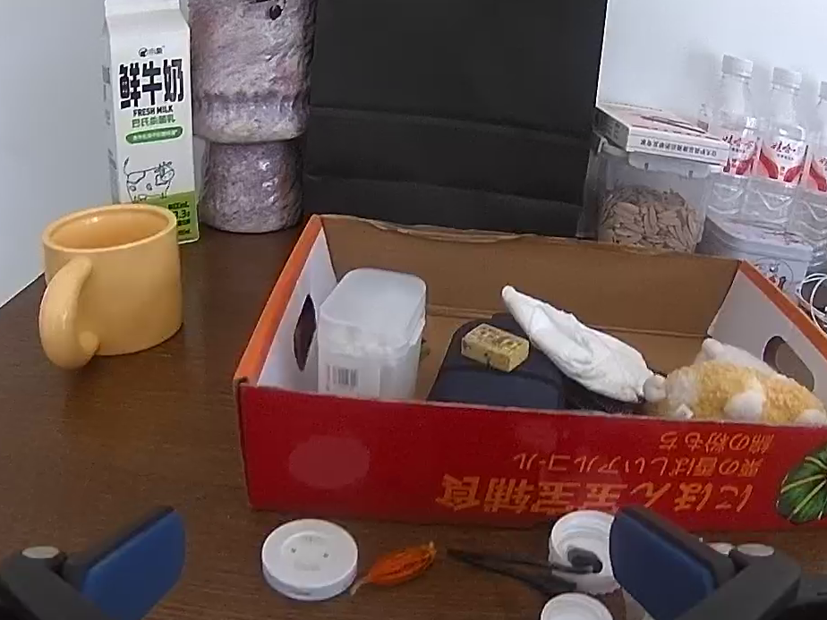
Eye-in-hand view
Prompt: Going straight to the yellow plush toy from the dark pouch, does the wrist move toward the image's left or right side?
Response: Right.

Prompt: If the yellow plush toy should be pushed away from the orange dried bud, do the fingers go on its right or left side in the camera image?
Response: Left.

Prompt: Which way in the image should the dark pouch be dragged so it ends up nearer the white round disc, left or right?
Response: Left.

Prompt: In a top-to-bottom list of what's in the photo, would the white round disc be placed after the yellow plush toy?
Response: Yes.

